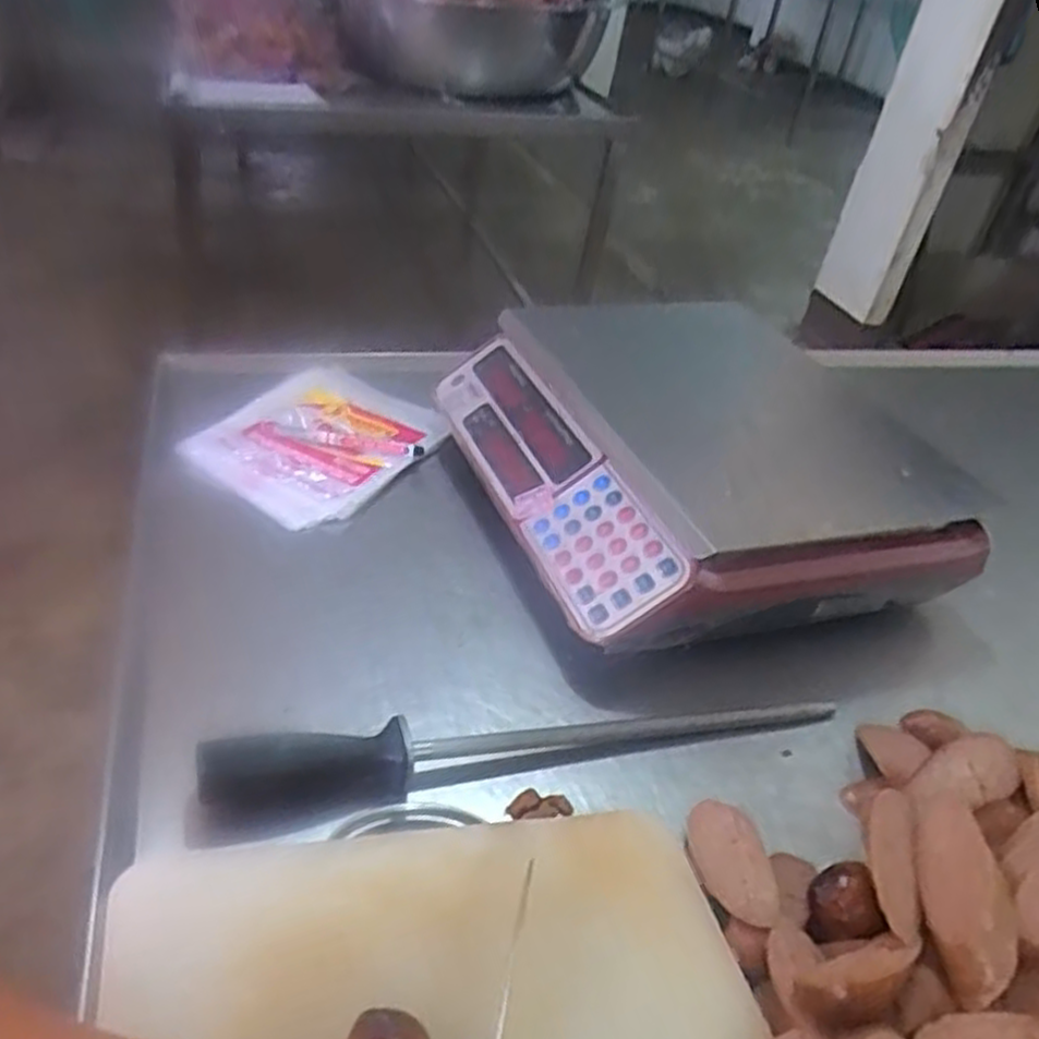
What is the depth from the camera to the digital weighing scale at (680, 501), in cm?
71.1
